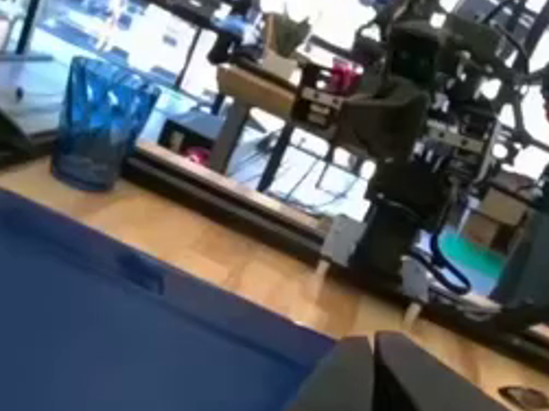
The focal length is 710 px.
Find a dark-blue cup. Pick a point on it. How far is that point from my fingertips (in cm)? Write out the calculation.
Where the fingertips would meet: at (370, 365), depth ≈ 11.0 cm
Dark-blue cup: at (110, 95), depth ≈ 67.5 cm
Ahead = object depth - fingertip depth = 67.5 - 11.0 = 56.5 cm
Right of the fingertips ≈ -19.5 cm
Down from the fingertips ≈ -15.9 cm
Straight-line distance = √(ahead² + right² + down²) = √(56.5² + (-19.5)² + (-15.9)²) = 61.8 cm
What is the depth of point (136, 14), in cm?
420.0
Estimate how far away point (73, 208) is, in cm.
64.3
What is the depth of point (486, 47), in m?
0.63
